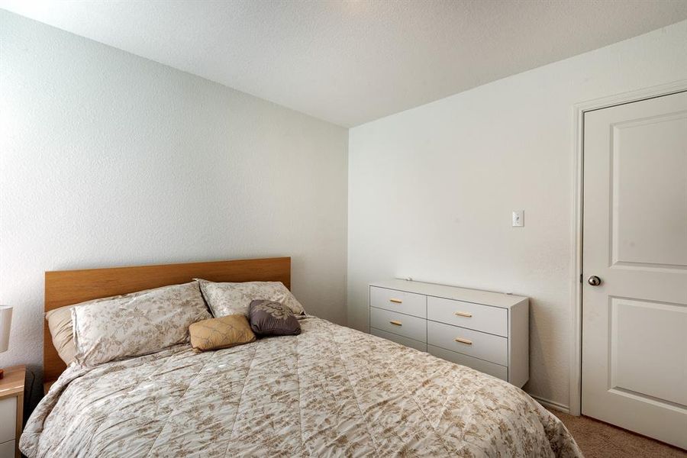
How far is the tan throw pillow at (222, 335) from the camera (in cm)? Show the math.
Endpoints: (189, 339), (251, 327)
Actual size ≈ 35.8 cm
Apparent size = √((251 - 189)² + (339 - 327)²) = 63 px
Focal length ≈ 330 px
Depth = focal length · actual size / apparent size = 330 · 35.8 / 63 = 187.5 cm
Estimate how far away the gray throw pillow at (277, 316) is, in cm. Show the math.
Endpoints: (247, 318), (297, 318)
Actual size ≈ 31.7 cm
Apparent size = 297 - 247 = 50 px
Depth = focal length · actual size / apparent size = 330 · 31.7 / 50 = 209.2 cm
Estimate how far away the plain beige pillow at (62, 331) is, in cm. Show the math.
Endpoints: (65, 306), (67, 365)
Actual size ≈ 31.4 cm
Apparent size = √((67 - 65)² + (365 - 306)²) = 59 px
Depth = focal length · actual size / apparent size = 330 · 31.4 / 59 = 175.6 cm
